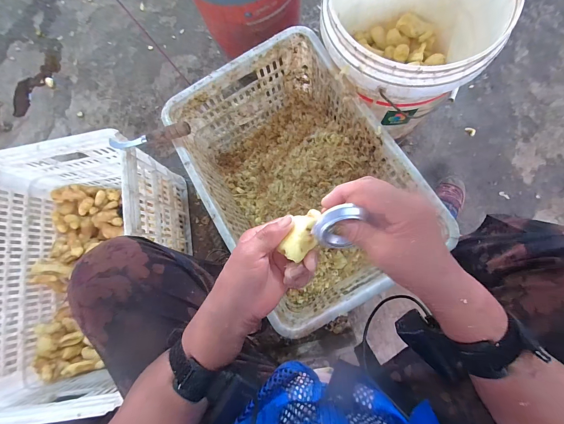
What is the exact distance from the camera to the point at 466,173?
741mm

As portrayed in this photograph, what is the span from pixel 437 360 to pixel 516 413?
0.066 m

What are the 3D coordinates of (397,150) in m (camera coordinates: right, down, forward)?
(0.208, -0.111, 0.458)

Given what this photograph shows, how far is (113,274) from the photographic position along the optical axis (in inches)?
11.46

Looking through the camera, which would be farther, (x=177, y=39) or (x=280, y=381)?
(x=177, y=39)

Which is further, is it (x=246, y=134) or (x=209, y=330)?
(x=246, y=134)

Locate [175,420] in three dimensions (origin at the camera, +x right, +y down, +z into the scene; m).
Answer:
(-0.110, 0.217, 0.264)

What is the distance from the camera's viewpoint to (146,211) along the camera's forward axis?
0.566 metres

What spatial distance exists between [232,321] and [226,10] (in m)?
0.666

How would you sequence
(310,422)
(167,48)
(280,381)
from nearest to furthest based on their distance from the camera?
(310,422) < (280,381) < (167,48)

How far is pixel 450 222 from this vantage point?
0.431 meters

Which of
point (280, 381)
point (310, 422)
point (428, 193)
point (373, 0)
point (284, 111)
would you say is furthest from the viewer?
point (284, 111)

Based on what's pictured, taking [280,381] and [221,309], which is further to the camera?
[280,381]

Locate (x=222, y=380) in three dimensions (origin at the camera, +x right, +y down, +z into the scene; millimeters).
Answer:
(-66, 188, 284)

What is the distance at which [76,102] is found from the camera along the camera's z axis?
864 millimetres

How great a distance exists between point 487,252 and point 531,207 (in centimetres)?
50.4

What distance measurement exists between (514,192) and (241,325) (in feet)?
2.795

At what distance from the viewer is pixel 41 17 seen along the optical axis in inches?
36.14

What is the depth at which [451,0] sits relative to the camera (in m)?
0.510

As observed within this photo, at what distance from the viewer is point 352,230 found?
0.250m

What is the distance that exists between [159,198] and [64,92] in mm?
640

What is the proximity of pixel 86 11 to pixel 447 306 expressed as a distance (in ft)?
4.464

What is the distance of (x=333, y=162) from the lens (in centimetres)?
62.3
